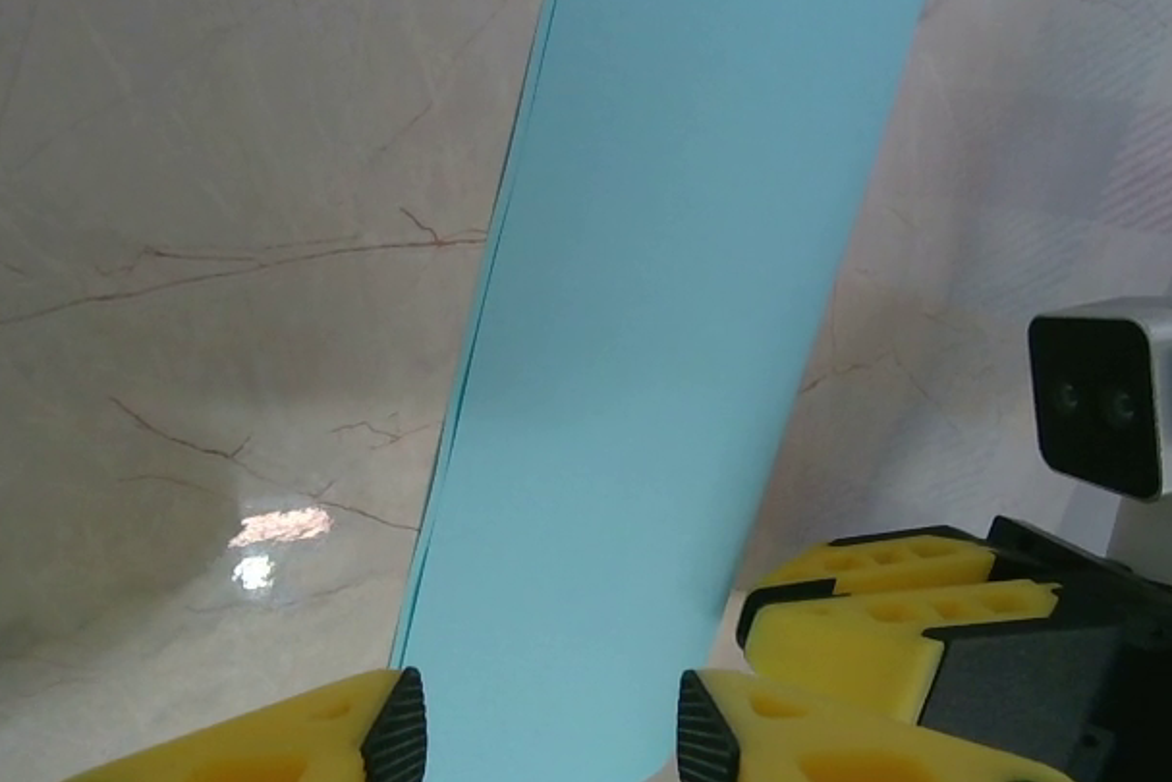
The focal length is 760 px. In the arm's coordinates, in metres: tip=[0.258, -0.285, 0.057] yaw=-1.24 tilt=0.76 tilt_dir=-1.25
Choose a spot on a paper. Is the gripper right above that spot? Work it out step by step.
Paper: pixel (670, 340)
Going straight down, the gripper lands at: (372, 566)
Error right in the picture ≈ 0.069 m
Error up in the picture ≈ 0.020 m
Picture right, in the arm's axes = (cos(yaw), sin(yaw)) = (cos(-1.24), sin(-1.24)) = (0.325, -0.946)
Picture up, in the arm's axes = (-sin(yaw), cos(yaw)) = (0.946, 0.325)
Move = error right × picture right + error up × picture up = 0.069 × (0.325, -0.946) + 0.020 × (0.946, 0.325) = (0.041, -0.059) m
Target = tip + move = (0.258, -0.285) + (0.041, -0.059) = (0.299, -0.344) m
Distance to move = √(0.041² + (-0.059)²) = 0.072 m
Lined up (within 0.02 m)? 0.072 ≥ 0.02, so no
